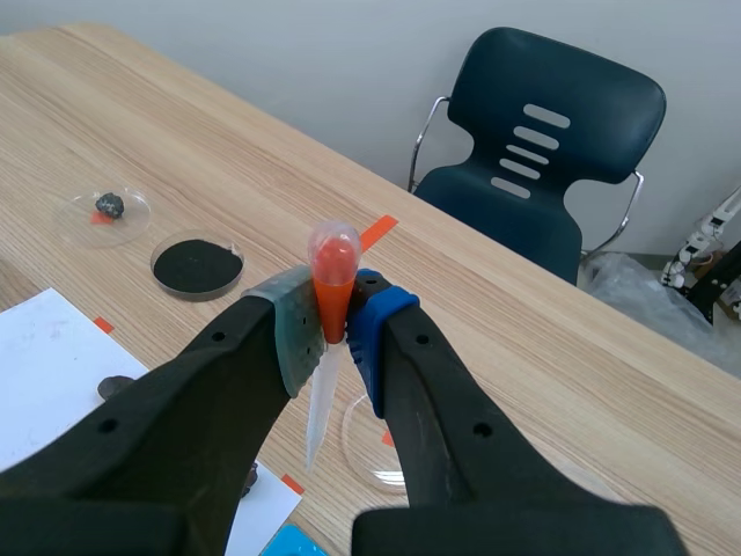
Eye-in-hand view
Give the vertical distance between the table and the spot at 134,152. 0.00m.
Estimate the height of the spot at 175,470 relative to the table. 0.29m.
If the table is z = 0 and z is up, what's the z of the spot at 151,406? 0.30m.
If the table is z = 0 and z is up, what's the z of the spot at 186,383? 0.30m.
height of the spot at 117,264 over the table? 0.00m.
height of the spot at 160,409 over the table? 0.30m.
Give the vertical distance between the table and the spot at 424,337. 0.29m.
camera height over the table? 0.36m.
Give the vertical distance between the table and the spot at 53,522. 0.31m.
